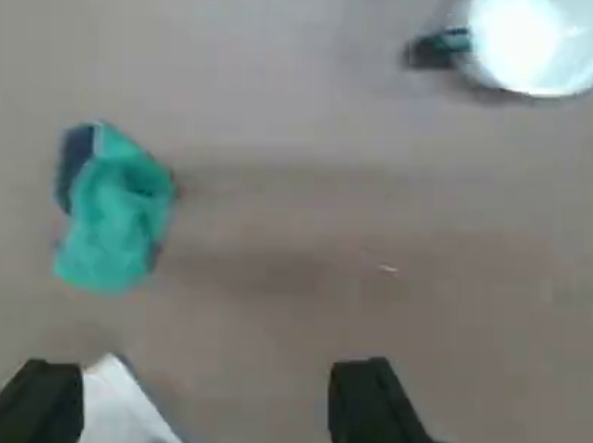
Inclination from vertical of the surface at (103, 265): 80 deg
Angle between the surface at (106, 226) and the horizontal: 16 deg
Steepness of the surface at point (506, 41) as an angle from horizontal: 1 deg
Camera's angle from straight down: 14 deg
